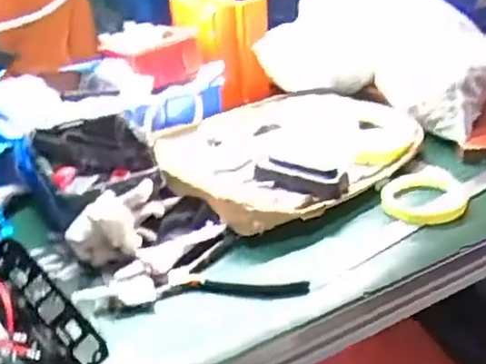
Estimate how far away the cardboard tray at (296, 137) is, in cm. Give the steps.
Edges: (174, 192), (412, 118)
Actual span ≈ 31.5 cm
Span in the image = sqrt((412 - 174)^2 + (192 - 118)^2) = 249 px
Focal length ≈ 670 px
Depth = focal length * actual span / span in the image = 670 * 31.5 / 249 = 84.8 cm
